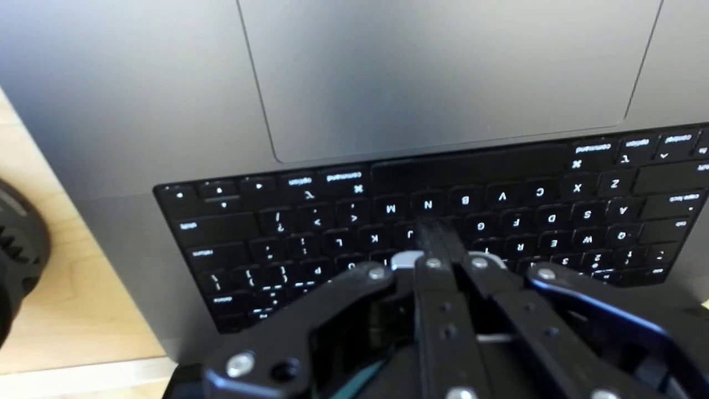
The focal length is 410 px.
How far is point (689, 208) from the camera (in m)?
0.220
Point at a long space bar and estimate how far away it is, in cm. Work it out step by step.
Location: (496, 165)
Edge pixels: (371, 178), (567, 158)
Size in the image = √((567 - 371)² + (178 - 158)²) = 197 px
Real size ≈ 9.5 cm
Distance = focal length × real size / size in the image = 410 × 9.5 / 197 = 19.8 cm
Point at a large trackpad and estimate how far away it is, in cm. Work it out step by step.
Location: (390, 75)
Edge pixels: (258, 80), (634, 80)
Size in the image = 634 - 258 = 376 px
Real size ≈ 16.0 cm
Distance = focal length × real size / size in the image = 410 × 16.0 / 376 = 17.4 cm
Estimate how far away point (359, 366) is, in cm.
11.5
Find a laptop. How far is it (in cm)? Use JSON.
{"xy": [257, 128], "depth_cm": 17.6}
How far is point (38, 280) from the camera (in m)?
0.214
